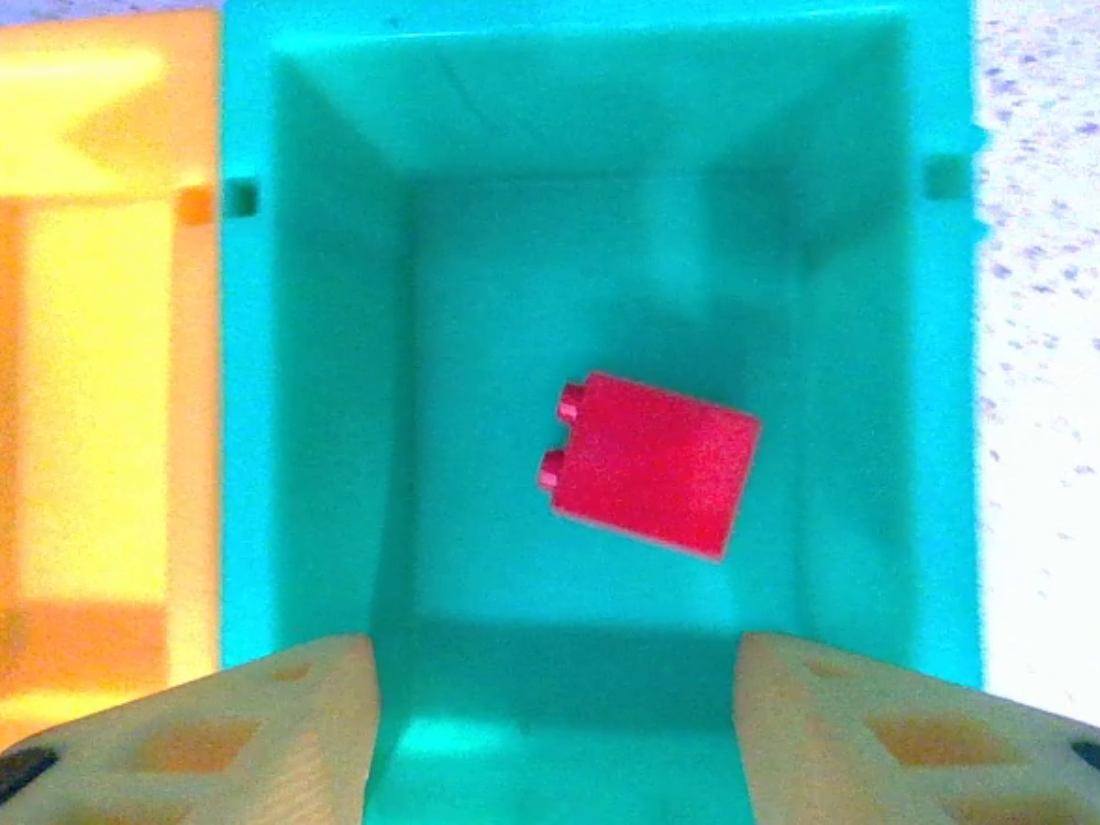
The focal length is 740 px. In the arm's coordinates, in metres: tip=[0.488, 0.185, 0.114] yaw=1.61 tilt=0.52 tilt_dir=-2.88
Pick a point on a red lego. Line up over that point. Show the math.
Red lego: pixel (655, 464)
Spot straight below the gripper: (599, 551)
Offset right in the picture ≈ 0.015 m
Offset up in the picture ≈ 0.023 m
Picture right, in the arm's axes = (cos(yaw), sin(yaw)) = (cos(1.61), sin(1.61)) = (-0.039, 0.999)
Picture up, in the arm's axes = (-sin(yaw), cos(yaw)) = (-0.999, -0.039)
Move = offset right × picture right + offset up × picture up = 0.015 × (-0.039, 0.999) + 0.023 × (-0.999, -0.039) = (-0.024, 0.014) m
Goal = tip + move = (0.488, 0.185) + (-0.024, 0.014) = (0.464, 0.199) m
Distance to move = √((-0.024)² + 0.014²) = 0.028 m
Lined up before moving (within 0.02 m)? 0.028 ≥ 0.02, so no
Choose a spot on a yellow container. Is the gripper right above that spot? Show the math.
Yellow container: pixel (81, 371)
Spot straight below the gripper: (599, 551)
Offset right in the picture ≈ -0.148 m
Offset up in the picture ≈ 0.049 m
Picture right, in the arm's axes = (cos(yaw), sin(yaw)) = (cos(1.61), sin(1.61)) = (-0.039, 0.999)
Picture up, in the arm's axes = (-sin(yaw), cos(yaw)) = (-0.999, -0.039)
Move = offset right × picture right + offset up × picture up = -0.148 × (-0.039, 0.999) + 0.049 × (-0.999, -0.039) = (-0.043, -0.150) m
Goal = tip + move = (0.488, 0.185) + (-0.043, -0.150) = (0.445, 0.035) m
Distance to move = √((-0.043)² + (-0.150)²) = 0.156 m
Lined up (within 0.02 m)? 0.156 ≥ 0.02, so no
